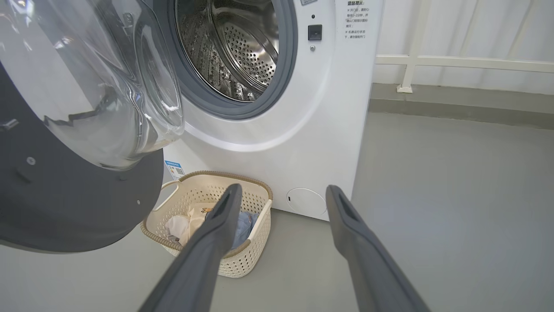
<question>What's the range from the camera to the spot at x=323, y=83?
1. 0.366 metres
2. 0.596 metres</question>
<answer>1</answer>
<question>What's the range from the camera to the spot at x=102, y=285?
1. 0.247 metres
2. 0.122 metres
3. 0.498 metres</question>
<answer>3</answer>
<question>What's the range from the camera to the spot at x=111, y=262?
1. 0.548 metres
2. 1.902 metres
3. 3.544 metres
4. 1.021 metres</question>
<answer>1</answer>
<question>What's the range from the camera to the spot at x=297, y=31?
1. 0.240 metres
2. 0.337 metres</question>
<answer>2</answer>
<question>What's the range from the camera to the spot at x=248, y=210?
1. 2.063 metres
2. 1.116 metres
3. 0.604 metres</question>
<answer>3</answer>
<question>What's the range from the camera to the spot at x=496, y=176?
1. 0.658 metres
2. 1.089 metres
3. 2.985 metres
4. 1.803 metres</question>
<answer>1</answer>
